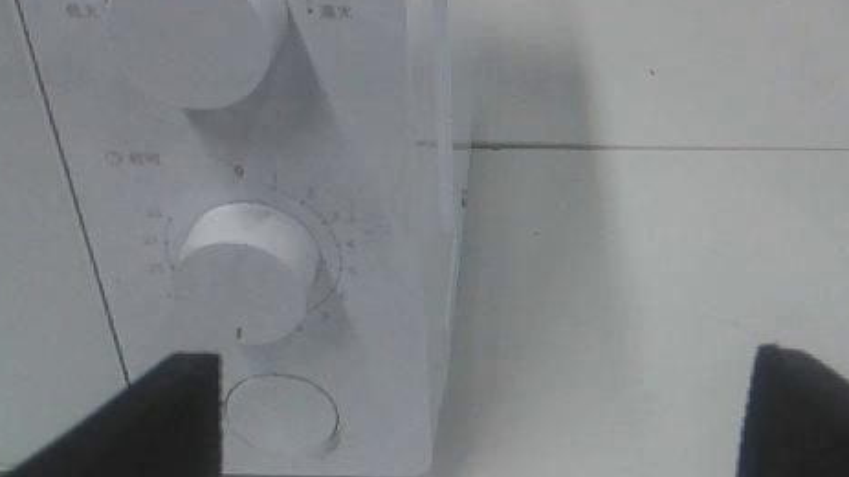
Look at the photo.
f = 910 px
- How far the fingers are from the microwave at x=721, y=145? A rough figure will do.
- 43 centimeters
